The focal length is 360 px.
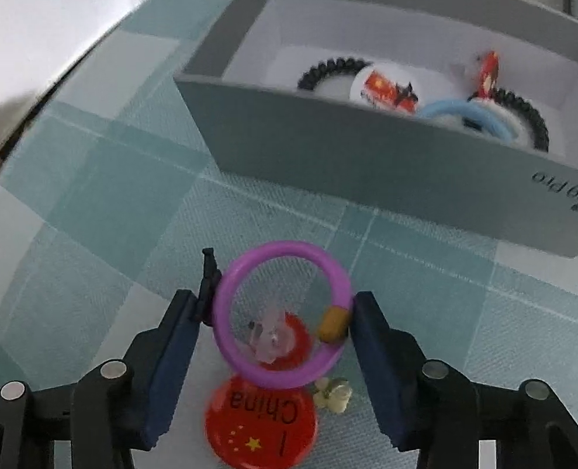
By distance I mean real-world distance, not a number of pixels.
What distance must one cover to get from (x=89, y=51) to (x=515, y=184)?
1.045 meters

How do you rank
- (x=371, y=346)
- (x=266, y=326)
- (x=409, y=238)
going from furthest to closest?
(x=409, y=238), (x=266, y=326), (x=371, y=346)

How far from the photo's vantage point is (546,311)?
5.02 inches

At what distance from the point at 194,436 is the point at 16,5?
955 millimetres

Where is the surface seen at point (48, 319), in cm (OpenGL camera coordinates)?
(-11.9, -4.5, -14.8)

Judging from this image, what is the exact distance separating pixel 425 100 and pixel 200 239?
13.2 centimetres

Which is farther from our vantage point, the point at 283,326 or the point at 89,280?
the point at 89,280

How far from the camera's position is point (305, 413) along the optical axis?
12.2cm

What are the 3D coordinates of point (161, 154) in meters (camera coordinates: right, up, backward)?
(-0.067, 0.041, -0.177)

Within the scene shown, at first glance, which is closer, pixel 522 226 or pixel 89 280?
pixel 522 226

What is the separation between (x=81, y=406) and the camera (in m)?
0.057

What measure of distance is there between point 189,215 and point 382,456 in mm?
133

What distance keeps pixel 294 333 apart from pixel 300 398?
0.025 metres

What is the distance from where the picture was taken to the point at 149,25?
224 mm

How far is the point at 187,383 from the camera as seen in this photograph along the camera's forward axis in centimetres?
13.5

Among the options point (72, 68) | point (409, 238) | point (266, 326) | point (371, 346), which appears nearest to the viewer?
point (371, 346)

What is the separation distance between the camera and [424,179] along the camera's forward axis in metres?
0.122

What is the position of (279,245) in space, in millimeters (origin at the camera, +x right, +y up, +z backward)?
(-4, -4, -131)

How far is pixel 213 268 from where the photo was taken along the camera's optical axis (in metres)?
0.130

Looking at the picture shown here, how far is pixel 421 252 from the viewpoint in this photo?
0.146 m

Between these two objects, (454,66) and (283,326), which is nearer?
(283,326)

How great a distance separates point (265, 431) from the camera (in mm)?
120

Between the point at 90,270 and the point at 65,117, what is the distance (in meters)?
0.116
